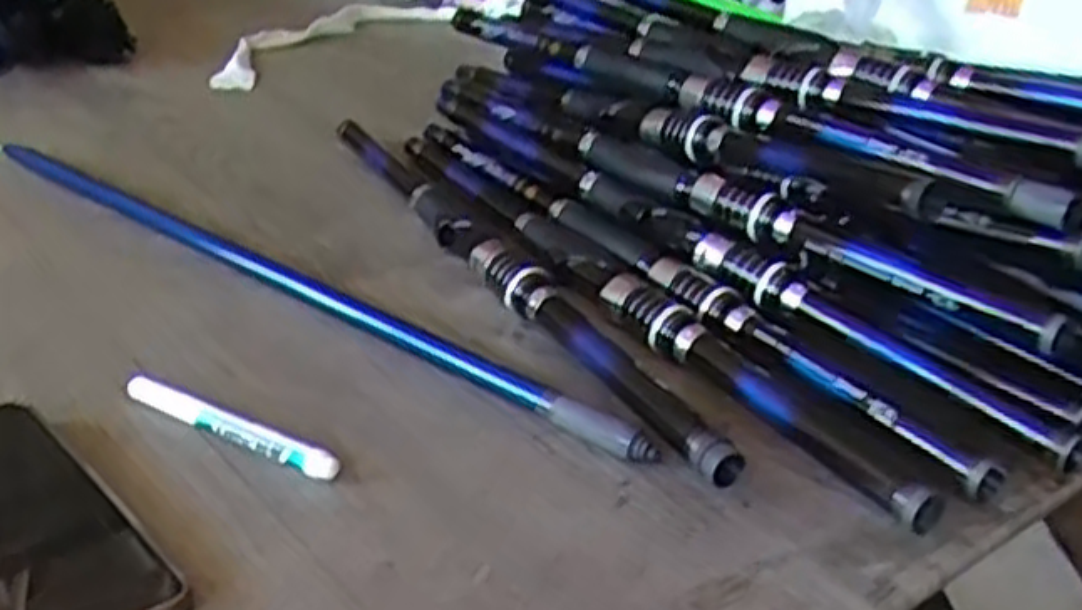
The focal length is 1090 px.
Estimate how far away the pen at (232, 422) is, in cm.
48.7
